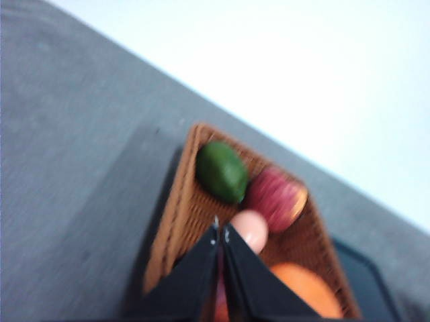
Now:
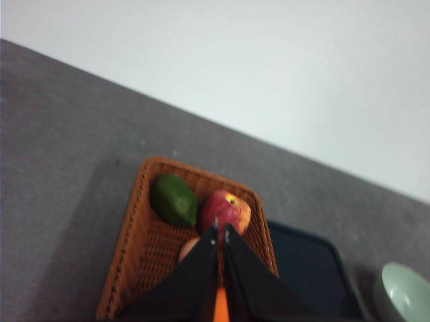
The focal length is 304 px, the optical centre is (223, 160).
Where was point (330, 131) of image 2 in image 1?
[365, 152]
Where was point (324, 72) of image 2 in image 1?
[369, 87]
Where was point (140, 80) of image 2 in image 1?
[181, 67]
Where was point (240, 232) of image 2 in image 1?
[294, 216]
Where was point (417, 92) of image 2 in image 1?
out of view
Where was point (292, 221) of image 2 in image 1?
[331, 230]
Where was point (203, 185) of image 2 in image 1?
[249, 165]
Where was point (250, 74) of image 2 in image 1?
[294, 78]
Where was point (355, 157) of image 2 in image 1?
[387, 184]
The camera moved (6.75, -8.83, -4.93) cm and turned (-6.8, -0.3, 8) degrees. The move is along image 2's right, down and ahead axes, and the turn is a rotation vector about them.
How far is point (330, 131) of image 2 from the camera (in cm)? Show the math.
Match in image 1: (365, 152)
Lens distortion: small
Without the rotation = (365, 152) rotated by (6.8, 0.3, -8) degrees = (364, 95)
Disparity in y = 95 − 131 = -36 px
Pixels from centre = 95 − 160 = -65 px
Depth = (focal length × move down − pixels from centre × move ahead) / disparity = (304 × (-8.83) − (-65) × (-4.93)) / (-36) = (-2684.32 − 320.45) / (-36) = -3004.77 / (-36) = 83.5 cm
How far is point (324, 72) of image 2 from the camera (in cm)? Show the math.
Match in image 1: (369, 87)
Lens distortion: small
Without the rotation = (369, 87) rotated by (6.8, 0.3, -8) degrees = (362, 26)
Disparity in y = 26 − 72 = -46 px
Pixels from centre = 26 − 160 = -134 px
Depth = (focal length × move down − pixels from centre × move ahead) / disparity = (304 × (-8.83) − (-134) × (-4.93)) / (-46) = (-2684.32 − 660.62) / (-46) = -3344.94 / (-46) = 72.7 cm
